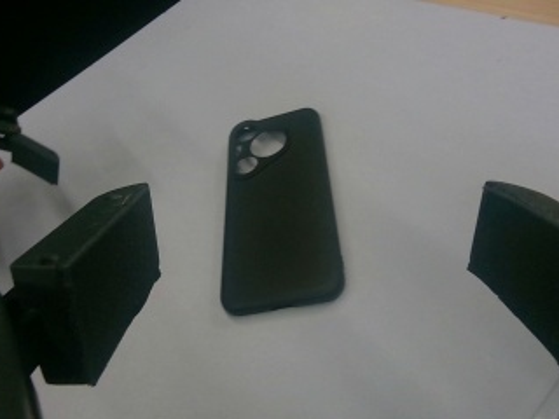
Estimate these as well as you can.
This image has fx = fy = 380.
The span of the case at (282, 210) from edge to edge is 7.6 cm.
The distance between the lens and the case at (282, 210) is 25.7 cm.
